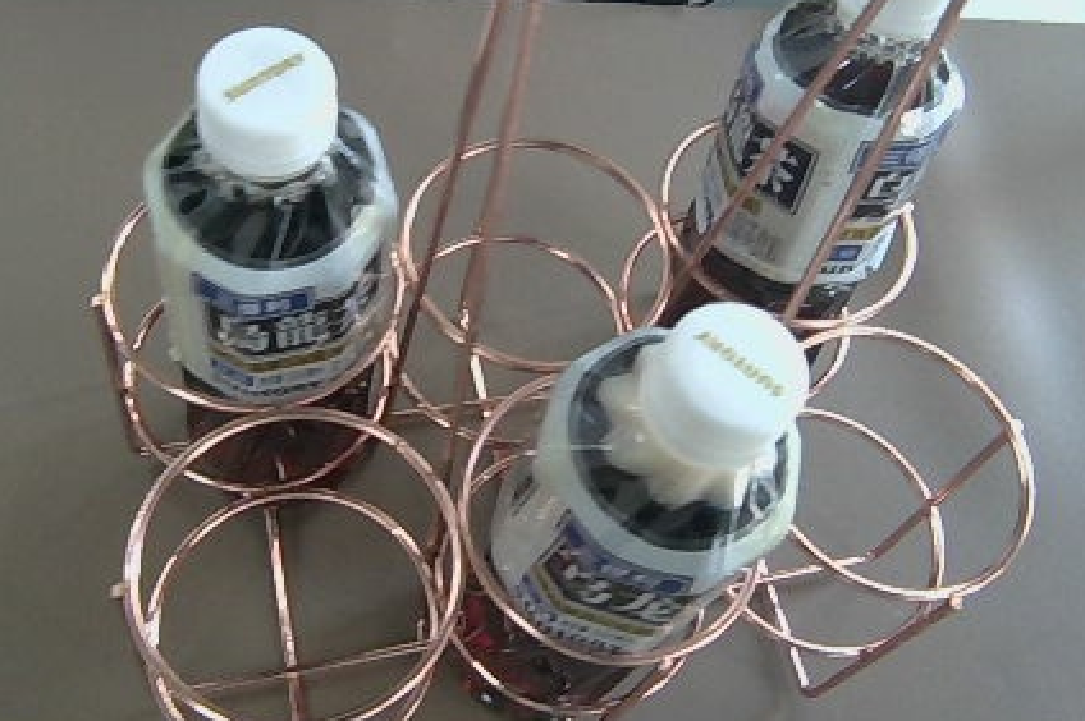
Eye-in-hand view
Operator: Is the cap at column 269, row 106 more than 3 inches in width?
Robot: Nope.
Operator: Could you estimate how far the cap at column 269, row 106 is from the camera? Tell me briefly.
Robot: Estimated at 10.2 inches.
